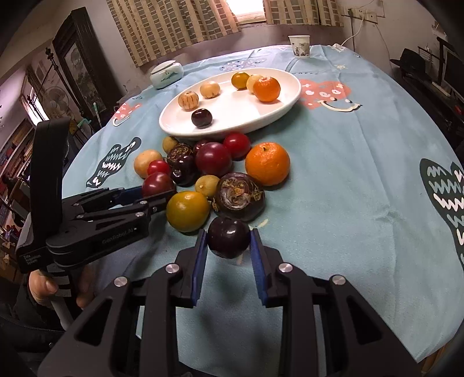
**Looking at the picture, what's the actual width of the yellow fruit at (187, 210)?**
Approx. 4.1 centimeters.

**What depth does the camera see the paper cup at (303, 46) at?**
Approx. 39.1 centimeters.

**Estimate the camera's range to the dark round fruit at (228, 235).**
Approx. 11.2 centimeters.

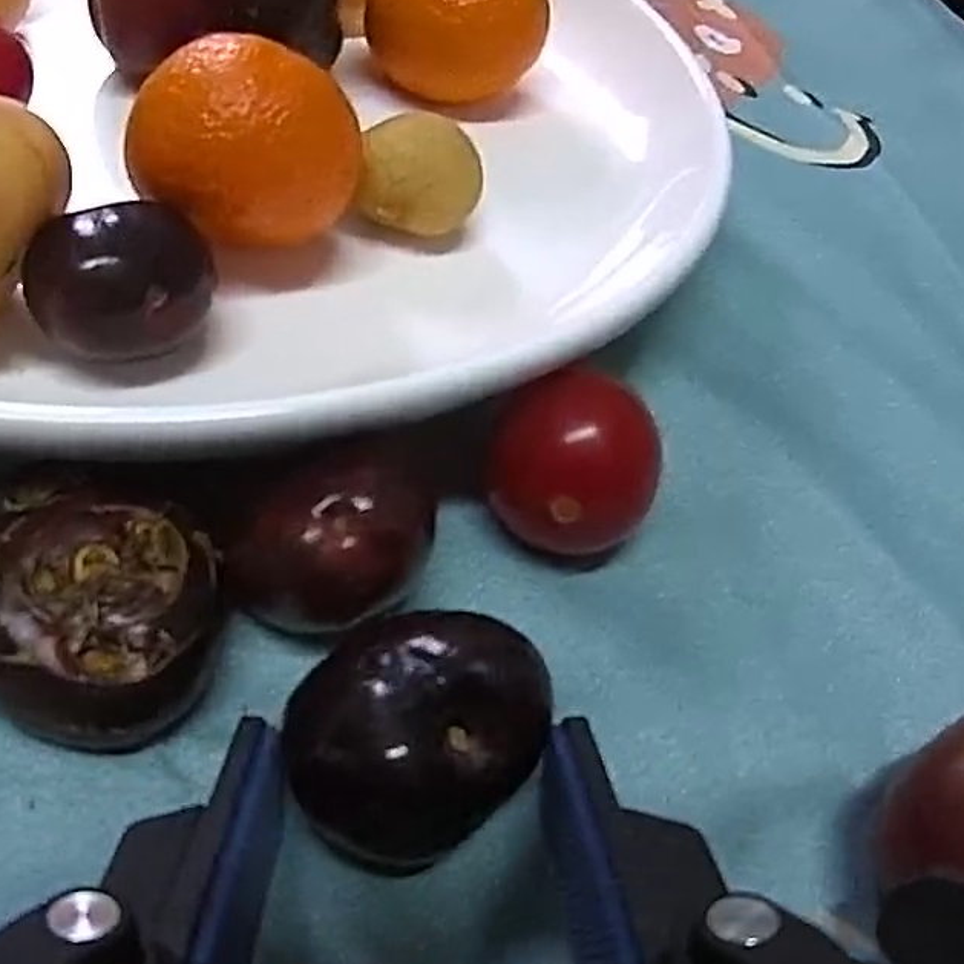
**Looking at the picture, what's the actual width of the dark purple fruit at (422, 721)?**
Approx. 3.6 centimeters.

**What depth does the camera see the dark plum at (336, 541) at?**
Approx. 12.5 centimeters.

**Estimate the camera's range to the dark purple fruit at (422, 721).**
Approx. 10.9 centimeters.

